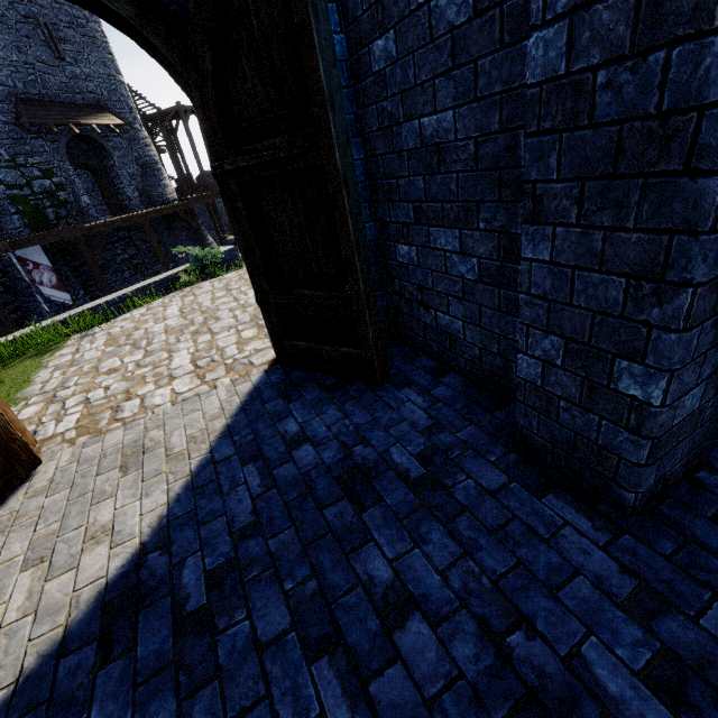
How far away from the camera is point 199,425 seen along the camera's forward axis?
3.45 m

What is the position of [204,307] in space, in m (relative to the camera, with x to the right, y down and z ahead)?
(-2.97, -0.98, 6.91)

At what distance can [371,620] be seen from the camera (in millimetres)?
1744

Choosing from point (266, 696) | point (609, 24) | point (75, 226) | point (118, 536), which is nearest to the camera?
point (609, 24)

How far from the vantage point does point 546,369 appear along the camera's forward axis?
2047 millimetres

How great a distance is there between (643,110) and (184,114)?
37.0 meters

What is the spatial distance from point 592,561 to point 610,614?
238 mm

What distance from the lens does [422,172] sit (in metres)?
2.78

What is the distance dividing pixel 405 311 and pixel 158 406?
9.49 feet

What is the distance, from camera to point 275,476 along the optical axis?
2693 mm

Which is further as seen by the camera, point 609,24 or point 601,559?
point 601,559

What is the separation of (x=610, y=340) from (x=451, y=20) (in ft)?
6.63

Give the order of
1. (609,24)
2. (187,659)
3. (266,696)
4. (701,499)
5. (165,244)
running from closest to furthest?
(609,24) < (266,696) < (187,659) < (701,499) < (165,244)

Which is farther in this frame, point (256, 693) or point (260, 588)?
point (260, 588)

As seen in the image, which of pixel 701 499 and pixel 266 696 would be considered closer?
pixel 266 696

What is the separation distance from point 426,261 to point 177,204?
77.8 feet

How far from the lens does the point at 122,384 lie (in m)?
4.61

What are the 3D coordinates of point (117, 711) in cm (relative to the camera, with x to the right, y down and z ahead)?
(-109, 159, 162)

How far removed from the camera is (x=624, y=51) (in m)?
1.23

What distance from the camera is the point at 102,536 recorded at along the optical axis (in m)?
2.50

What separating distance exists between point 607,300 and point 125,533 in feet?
10.6

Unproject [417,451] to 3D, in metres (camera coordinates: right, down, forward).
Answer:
(0.43, 0.68, 2.64)

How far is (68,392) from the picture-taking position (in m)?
4.70
